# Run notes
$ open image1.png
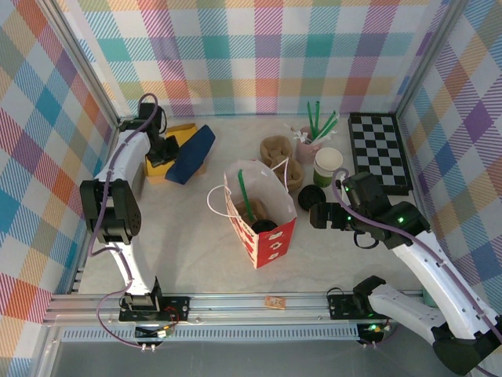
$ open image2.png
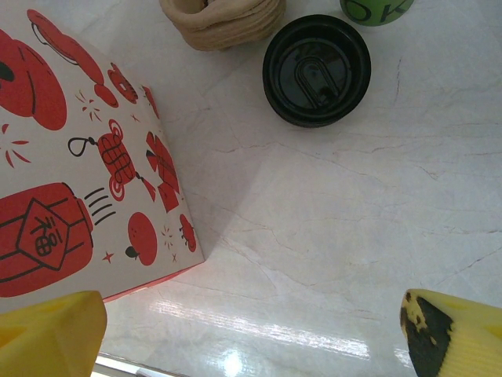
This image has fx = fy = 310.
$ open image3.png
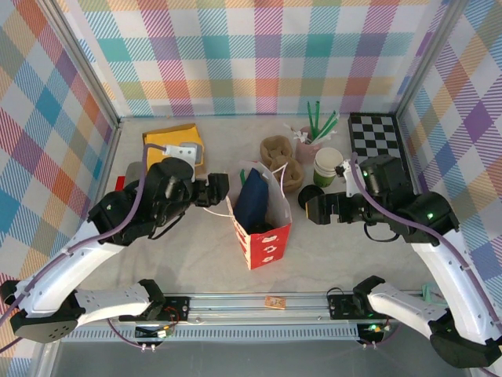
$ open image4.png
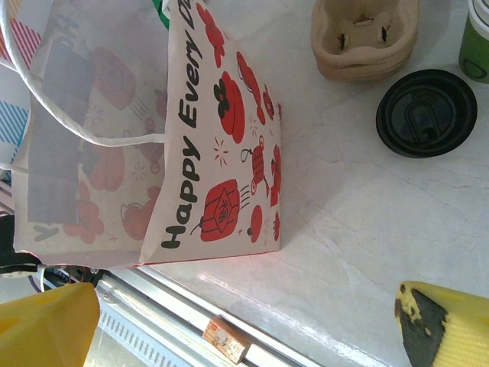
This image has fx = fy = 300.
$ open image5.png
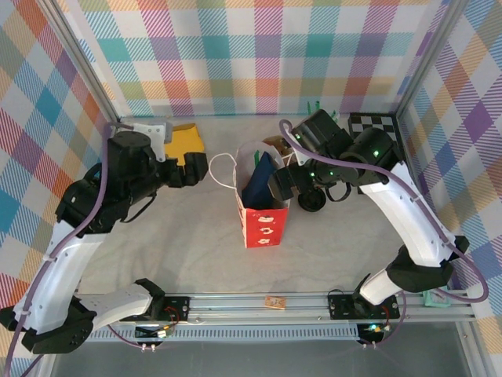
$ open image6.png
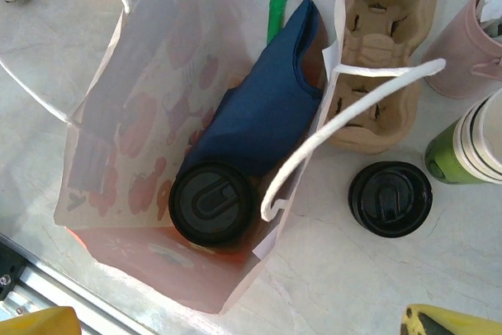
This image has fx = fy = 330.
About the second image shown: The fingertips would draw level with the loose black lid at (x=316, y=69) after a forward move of 0.227 meters.
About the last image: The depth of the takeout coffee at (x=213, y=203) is 0.321 meters.
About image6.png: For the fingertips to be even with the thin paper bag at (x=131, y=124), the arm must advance 0.181 meters.
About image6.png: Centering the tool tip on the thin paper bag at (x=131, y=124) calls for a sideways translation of 0.082 meters to the left.
